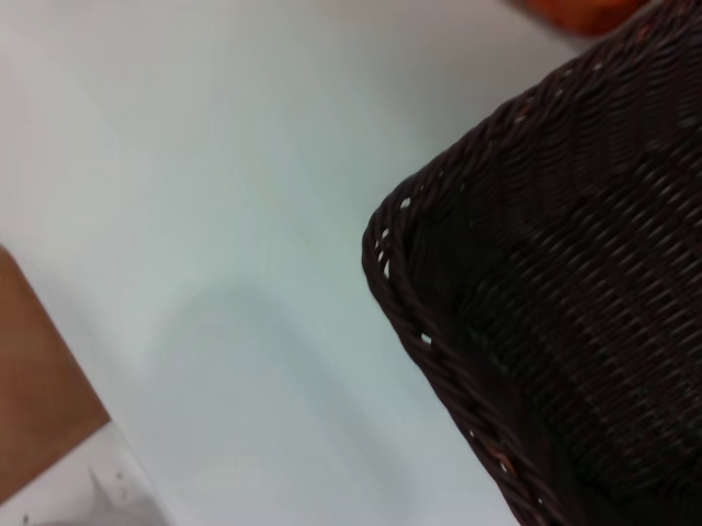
front-most of the surface at (7, 86), the surface at (534, 468) - the surface at (534, 468)
the surface at (511, 152) vs the surface at (686, 219) nearer - the surface at (511, 152)
Distance (the surface at (511, 152), the surface at (686, 219)) - 0.110 m
more distant of the surface at (79, 31) / the surface at (306, 229) - the surface at (79, 31)
straight-line distance the surface at (534, 468) to the surface at (7, 86) - 0.418 m
the surface at (233, 173) camera range - 0.406 m
3D distance between the surface at (233, 173) and the surface at (306, 229) - 0.060 m
